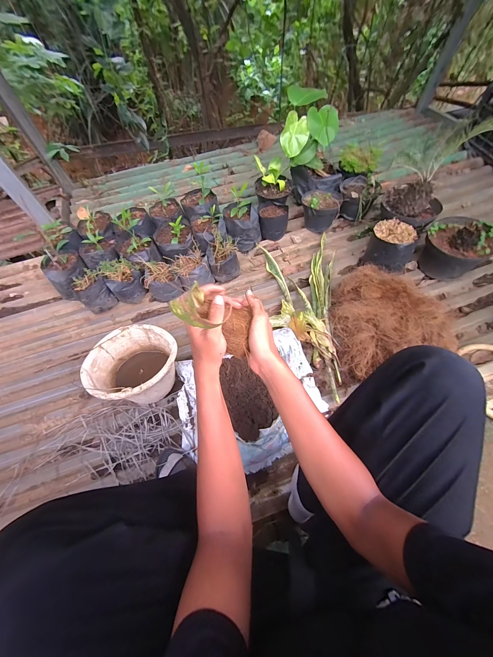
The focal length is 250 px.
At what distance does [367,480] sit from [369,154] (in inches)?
51.65

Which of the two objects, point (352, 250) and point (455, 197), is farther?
point (455, 197)

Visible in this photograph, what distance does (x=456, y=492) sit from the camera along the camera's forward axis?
322mm

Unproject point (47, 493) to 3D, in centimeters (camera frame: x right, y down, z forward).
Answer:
(-55.6, 46.1, 68.5)

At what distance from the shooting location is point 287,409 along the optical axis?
372 mm

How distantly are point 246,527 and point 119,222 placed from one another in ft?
3.228

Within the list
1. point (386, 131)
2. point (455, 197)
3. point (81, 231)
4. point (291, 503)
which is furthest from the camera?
point (386, 131)

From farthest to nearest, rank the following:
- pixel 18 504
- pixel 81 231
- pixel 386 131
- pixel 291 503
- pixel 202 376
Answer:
pixel 386 131, pixel 81 231, pixel 18 504, pixel 291 503, pixel 202 376

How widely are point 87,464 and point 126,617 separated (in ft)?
1.851

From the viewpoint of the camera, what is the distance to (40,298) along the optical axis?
1.056 meters

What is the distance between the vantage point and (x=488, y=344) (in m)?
0.773

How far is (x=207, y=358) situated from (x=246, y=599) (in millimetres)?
290

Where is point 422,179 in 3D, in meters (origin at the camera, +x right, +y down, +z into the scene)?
(0.611, -0.520, 0.852)

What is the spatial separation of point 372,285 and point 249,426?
0.559m

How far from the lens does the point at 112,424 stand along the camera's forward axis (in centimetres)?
74.8

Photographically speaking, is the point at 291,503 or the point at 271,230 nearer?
the point at 291,503

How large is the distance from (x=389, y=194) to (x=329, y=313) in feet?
2.053

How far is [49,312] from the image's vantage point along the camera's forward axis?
100.7 cm

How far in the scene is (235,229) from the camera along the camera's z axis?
1020 mm

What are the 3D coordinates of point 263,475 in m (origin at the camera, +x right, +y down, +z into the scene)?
(0.047, 0.401, 0.668)

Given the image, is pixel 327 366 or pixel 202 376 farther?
pixel 327 366

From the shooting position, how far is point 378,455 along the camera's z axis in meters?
0.350

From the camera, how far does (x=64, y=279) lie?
943mm
